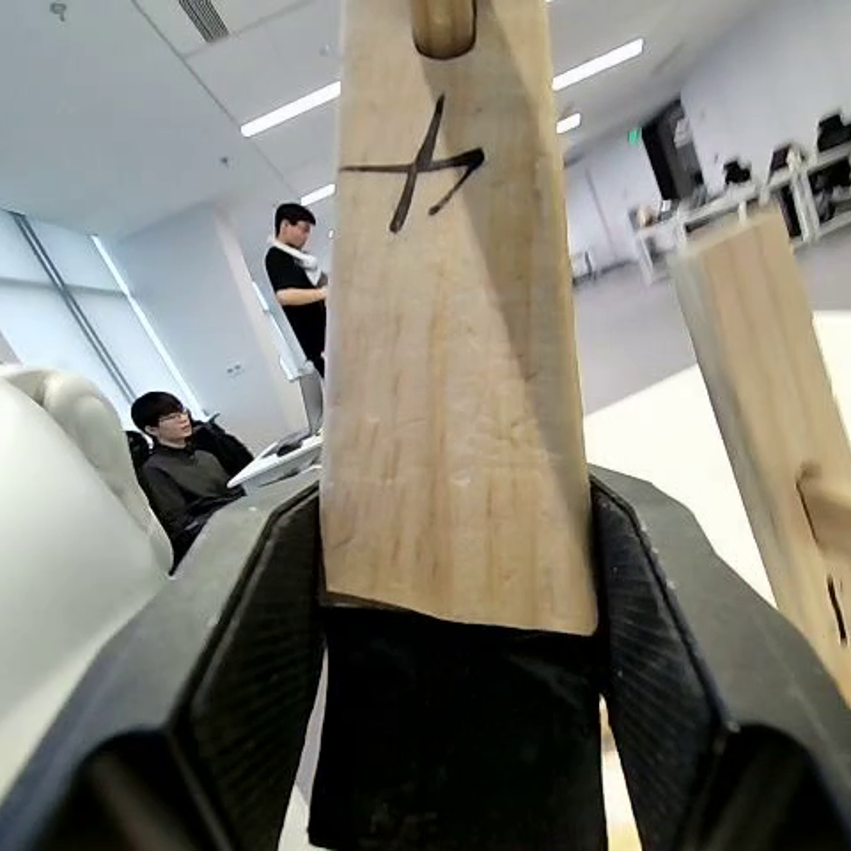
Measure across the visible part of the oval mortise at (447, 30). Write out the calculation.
Actual size ≈ 1.0 cm
Edges: (413, 30), (476, 30)
Size in the image = 476 - 413 = 63 px
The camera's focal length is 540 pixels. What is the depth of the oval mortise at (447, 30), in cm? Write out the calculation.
Depth = focal length * actual size / size in the image = 540 * 1.0 / 63 = 8.6 cm
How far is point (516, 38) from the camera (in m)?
0.091
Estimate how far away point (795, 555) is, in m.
0.188
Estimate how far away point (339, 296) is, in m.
0.088
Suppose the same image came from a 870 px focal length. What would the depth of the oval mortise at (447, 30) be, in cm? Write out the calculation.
Depth = focal length * actual size / size in the image = 870 * 1.0 / 63 = 13.8 cm
